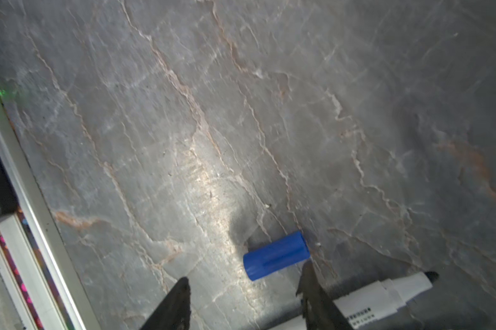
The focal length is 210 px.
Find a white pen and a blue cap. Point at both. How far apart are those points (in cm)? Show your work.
White pen: at (376, 300), depth ≈ 10.4 cm
Blue cap: at (285, 252), depth ≈ 11.1 cm
Gap across the image ≈ 4.7 cm
Depth gap = 11.1 - 10.4 = 0.7 cm
Total distance = √(gap across the image² + depth gap²) = √(4.7² + 0.7²) = 4.8 cm
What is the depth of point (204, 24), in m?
0.118
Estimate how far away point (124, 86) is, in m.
0.132
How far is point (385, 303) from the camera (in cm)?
10.3
